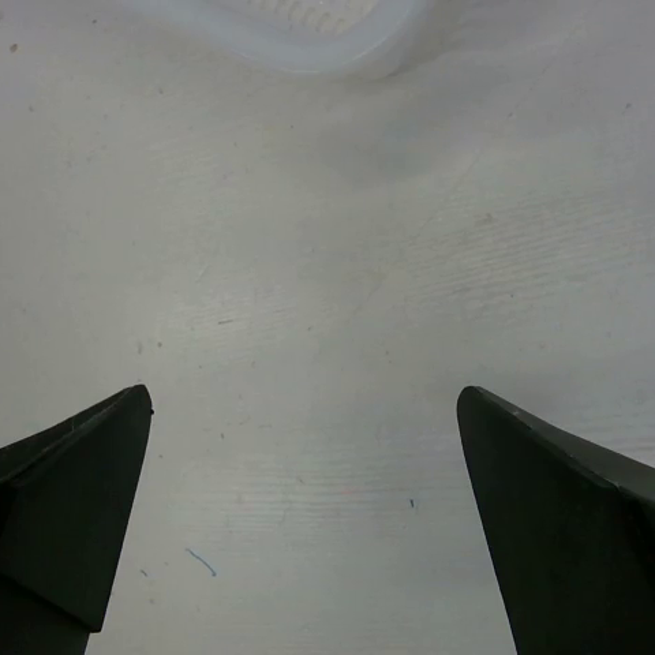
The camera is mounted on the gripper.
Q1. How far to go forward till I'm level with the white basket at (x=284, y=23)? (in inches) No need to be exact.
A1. 9 in

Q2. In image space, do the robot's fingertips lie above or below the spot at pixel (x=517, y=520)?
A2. above

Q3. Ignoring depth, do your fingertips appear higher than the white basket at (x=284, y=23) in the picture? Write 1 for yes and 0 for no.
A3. 0

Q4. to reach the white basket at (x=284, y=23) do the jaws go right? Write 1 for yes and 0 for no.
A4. 0

